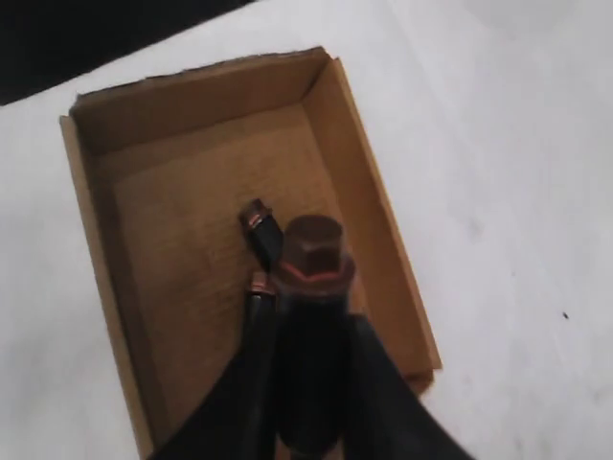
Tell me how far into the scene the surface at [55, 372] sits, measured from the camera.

20.3 cm

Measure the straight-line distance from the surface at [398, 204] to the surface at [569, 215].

13.9 cm

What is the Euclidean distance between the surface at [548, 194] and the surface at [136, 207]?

27.2 cm

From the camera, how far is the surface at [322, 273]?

9.0 cm

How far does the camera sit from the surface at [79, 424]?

20.2 cm

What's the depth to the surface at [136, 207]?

23.2 cm

